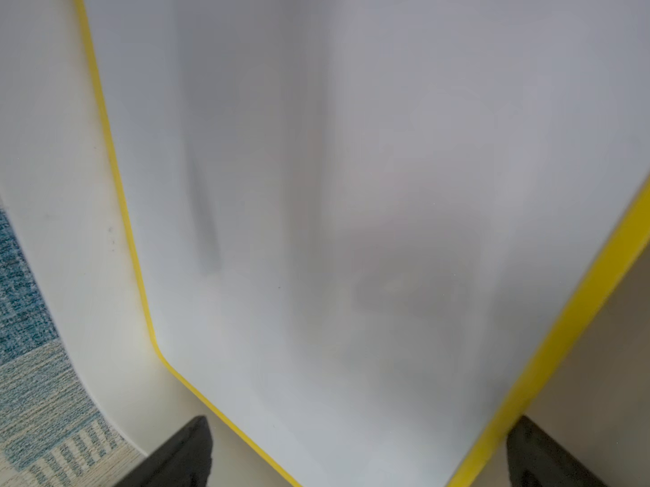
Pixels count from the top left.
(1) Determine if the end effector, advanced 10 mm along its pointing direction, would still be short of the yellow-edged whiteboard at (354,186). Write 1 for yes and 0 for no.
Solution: 1
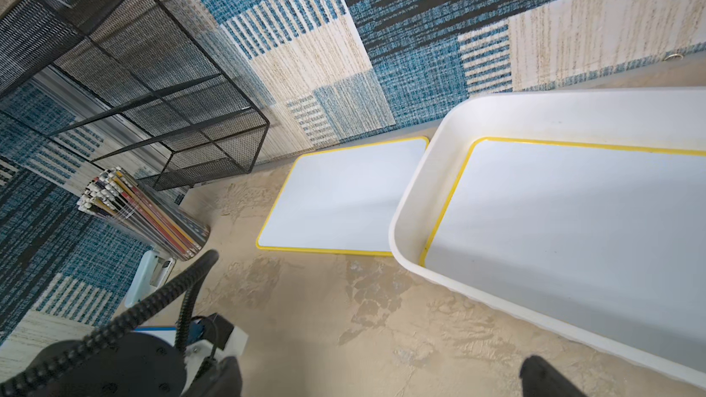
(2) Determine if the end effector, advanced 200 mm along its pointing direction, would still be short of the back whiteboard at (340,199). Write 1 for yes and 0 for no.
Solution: 1
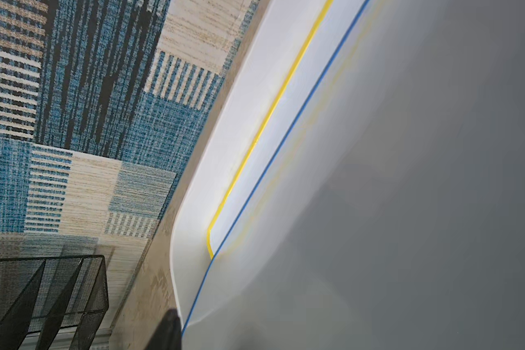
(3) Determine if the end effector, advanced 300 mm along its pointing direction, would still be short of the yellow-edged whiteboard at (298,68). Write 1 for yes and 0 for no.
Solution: 0
